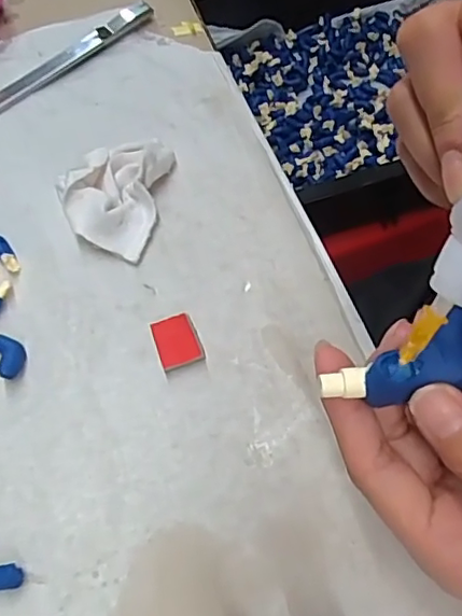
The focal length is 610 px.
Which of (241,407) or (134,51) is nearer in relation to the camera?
(241,407)

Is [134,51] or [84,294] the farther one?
[134,51]

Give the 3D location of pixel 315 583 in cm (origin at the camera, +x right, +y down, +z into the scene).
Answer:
(3.0, 9.7, 22.1)

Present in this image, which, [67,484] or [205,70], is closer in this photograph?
[67,484]

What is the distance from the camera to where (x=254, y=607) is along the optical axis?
0.221 m

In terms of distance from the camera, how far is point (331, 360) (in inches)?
7.53

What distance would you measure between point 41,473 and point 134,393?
0.153 feet

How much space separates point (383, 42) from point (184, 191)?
473 millimetres

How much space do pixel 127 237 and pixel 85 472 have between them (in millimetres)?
109

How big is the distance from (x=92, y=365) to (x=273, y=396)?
0.261 feet

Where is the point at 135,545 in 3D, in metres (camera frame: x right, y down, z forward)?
(-0.035, 0.087, 0.233)

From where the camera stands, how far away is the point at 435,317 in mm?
167

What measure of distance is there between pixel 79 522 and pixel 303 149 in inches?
18.38

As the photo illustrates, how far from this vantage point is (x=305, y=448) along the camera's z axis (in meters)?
0.243

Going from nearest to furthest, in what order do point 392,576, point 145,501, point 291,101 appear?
point 392,576, point 145,501, point 291,101

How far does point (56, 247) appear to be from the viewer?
301 millimetres

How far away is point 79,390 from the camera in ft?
0.868

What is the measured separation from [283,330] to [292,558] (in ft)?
0.296

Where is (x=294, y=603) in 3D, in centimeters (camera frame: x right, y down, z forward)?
(2.3, 10.3, 22.0)

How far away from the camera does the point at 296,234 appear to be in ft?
0.945

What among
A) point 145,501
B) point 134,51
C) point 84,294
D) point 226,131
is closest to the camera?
point 145,501

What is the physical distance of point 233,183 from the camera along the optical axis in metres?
0.306

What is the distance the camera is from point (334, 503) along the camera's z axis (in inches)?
9.12
